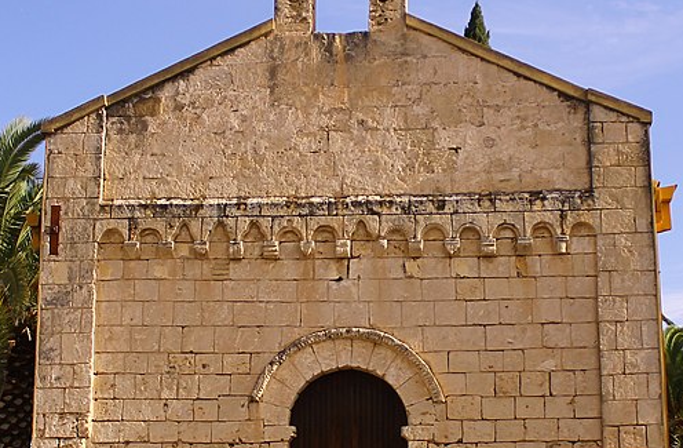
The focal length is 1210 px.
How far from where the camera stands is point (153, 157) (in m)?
13.8

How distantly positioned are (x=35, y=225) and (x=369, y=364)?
4613 mm

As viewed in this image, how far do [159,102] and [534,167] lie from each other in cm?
430

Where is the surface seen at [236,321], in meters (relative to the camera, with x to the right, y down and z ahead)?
(-1.14, 1.06, 13.18)

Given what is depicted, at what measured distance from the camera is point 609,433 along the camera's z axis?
12.4 m

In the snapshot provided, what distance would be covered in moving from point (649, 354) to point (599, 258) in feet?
3.80

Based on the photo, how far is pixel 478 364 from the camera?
12.8 metres

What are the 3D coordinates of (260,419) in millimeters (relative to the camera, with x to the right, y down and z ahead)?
(-855, 2077, 12844)

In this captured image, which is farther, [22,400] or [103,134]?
[22,400]

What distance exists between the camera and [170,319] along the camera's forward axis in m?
13.3

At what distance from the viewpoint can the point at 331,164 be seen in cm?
1351

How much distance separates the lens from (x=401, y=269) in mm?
13149

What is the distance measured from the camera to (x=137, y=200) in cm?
1366

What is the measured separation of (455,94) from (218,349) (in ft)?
12.6

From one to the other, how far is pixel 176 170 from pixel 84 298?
5.75 feet

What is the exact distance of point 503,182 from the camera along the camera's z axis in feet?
43.8

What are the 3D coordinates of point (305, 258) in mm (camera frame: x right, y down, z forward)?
(-396, 377, 13262)

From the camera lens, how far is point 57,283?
13.4 metres

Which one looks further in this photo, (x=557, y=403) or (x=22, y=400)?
(x=22, y=400)

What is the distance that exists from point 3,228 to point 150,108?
5.03 meters
